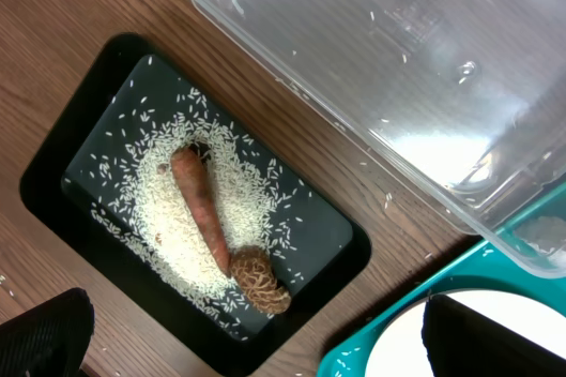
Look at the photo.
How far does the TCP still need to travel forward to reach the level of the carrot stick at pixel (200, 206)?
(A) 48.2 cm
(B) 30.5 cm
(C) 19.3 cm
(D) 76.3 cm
(C) 19.3 cm
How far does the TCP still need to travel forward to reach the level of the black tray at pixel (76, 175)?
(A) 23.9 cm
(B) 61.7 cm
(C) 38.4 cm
(A) 23.9 cm
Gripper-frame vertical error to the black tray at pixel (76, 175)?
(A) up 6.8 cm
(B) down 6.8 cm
(B) down 6.8 cm
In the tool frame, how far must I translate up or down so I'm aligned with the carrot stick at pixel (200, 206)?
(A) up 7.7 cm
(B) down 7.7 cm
(B) down 7.7 cm
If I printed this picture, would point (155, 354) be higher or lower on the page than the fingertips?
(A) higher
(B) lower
(B) lower
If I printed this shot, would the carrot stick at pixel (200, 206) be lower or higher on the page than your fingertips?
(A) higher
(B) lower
(A) higher
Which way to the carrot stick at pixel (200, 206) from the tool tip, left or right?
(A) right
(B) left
(B) left
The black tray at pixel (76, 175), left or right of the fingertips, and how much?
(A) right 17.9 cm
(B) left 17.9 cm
(B) left 17.9 cm
